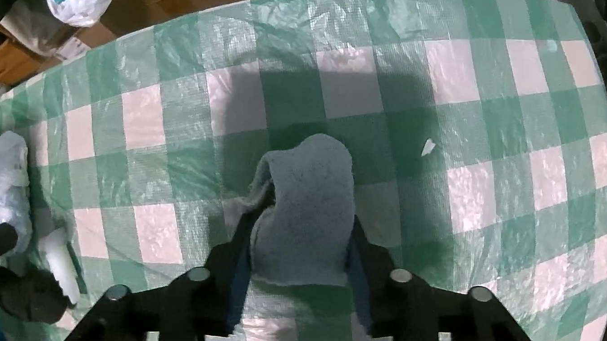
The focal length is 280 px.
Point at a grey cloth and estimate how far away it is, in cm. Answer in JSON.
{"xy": [300, 237], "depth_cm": 9.7}
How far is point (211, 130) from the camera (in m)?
0.142
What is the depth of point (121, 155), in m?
0.146
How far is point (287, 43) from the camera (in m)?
0.135
